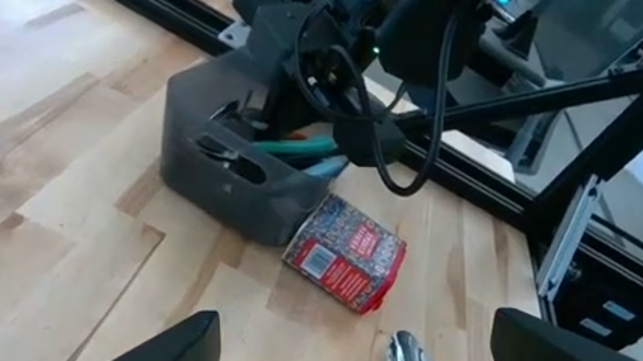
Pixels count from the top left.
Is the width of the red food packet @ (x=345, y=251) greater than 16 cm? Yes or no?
no
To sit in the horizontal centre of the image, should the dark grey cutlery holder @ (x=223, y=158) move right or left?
right
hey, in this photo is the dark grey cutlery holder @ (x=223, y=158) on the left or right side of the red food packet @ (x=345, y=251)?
left
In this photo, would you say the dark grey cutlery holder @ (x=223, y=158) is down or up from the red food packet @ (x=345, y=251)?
up
